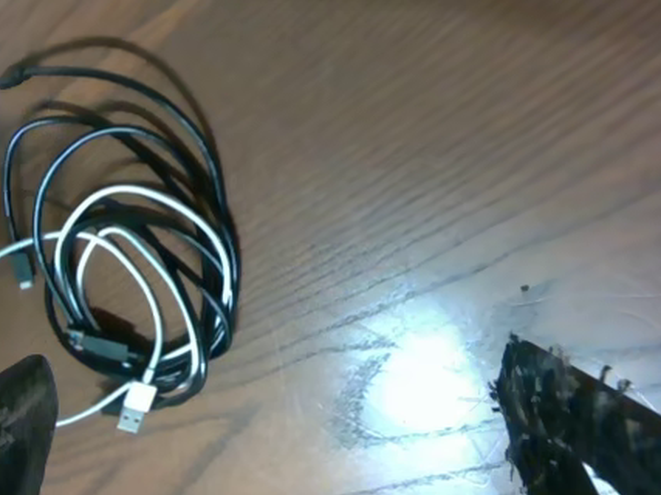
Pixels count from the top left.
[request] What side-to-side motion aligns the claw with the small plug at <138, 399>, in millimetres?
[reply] 74 mm left
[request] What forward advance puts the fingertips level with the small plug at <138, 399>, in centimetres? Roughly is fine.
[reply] 15 cm
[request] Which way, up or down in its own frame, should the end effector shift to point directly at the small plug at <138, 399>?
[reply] down
